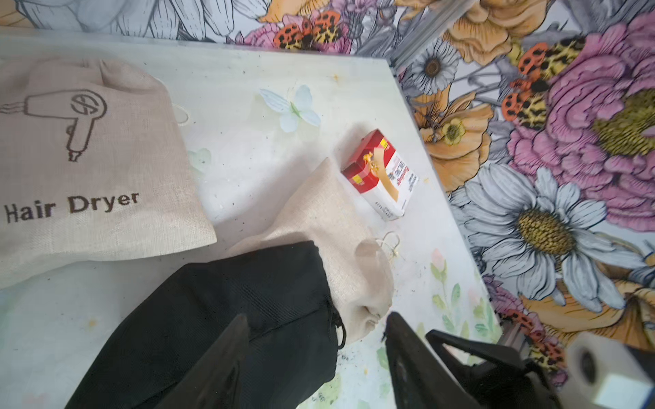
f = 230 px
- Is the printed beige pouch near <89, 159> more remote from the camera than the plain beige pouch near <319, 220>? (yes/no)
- No.
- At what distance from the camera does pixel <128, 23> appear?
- Seen from the camera, pixel <128, 23> lies at a depth of 0.321m.
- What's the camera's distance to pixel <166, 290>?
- The distance from the camera to pixel <166, 290> is 0.217m.
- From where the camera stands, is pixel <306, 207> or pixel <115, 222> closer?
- Pixel <306, 207> and pixel <115, 222> differ in depth, and the closer of them is pixel <115, 222>.
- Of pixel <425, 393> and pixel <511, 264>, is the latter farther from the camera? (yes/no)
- Yes.
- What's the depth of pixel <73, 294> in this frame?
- The camera is separated from pixel <73, 294> by 0.224m.
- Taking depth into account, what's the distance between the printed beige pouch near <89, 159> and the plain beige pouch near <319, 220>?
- The real-world distance between the printed beige pouch near <89, 159> and the plain beige pouch near <319, 220> is approximately 0.230m.
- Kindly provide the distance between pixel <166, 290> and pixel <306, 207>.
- The real-world distance between pixel <166, 290> and pixel <306, 207> is approximately 0.165m.
